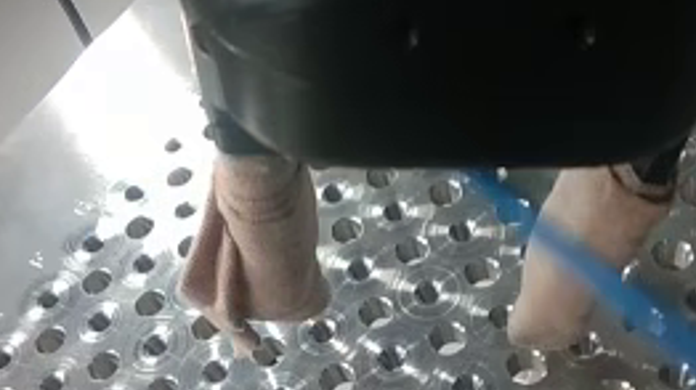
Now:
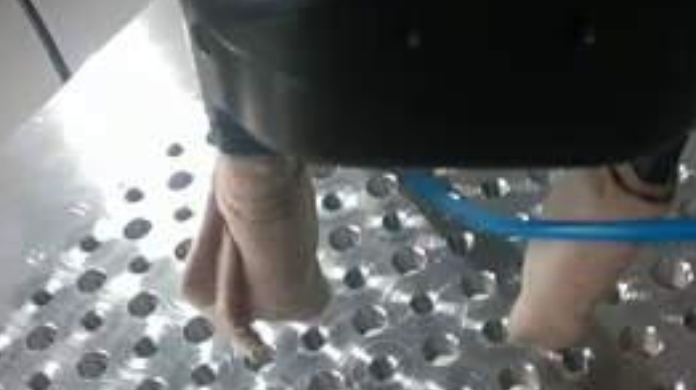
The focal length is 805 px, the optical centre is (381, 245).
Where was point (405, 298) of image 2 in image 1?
[410, 287]
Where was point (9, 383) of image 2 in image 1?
[21, 387]
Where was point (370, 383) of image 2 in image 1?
[379, 373]
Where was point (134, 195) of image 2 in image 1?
[134, 192]
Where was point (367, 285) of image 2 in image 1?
[372, 276]
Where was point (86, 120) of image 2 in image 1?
[81, 119]
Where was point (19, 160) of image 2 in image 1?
[17, 162]
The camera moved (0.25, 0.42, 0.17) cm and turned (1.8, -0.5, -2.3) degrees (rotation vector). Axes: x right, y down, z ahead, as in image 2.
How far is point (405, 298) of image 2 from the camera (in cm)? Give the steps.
Same point in image 1: (410, 287)
Lens distortion: small
With the camera's turn undone = (410, 287) rotated by (-1.8, 0.5, 2.3) degrees = (415, 314)
Disparity in y = 314 − 298 = 16 px
Pixels from centre = 314 − 245 = 69 px
Depth = (focal length × move down − pixels from centre × move ahead) ÷ disparity = (805 × 0.42 − 69 × 0.17) ÷ 16 = (338.1 − 11.73) ÷ 16 = 326.37 ÷ 16 = 20.4 cm
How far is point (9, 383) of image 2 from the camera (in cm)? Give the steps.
Same point in image 1: (21, 387)
Lens distortion: small
With the camera's turn undone = (21, 387) rotated by (-1.8, 0.5, 2.3) degrees = (21, 398)
Disparity in y = 398 − 383 = 15 px
Pixels from centre = 398 − 245 = 153 px
Depth = (focal length × move down − pixels from centre × move ahead) ÷ disparity = (805 × 0.42 − 153 × 0.17) ÷ 15 = (338.1 − 26.01) ÷ 15 = 312.09 ÷ 15 = 20.8 cm
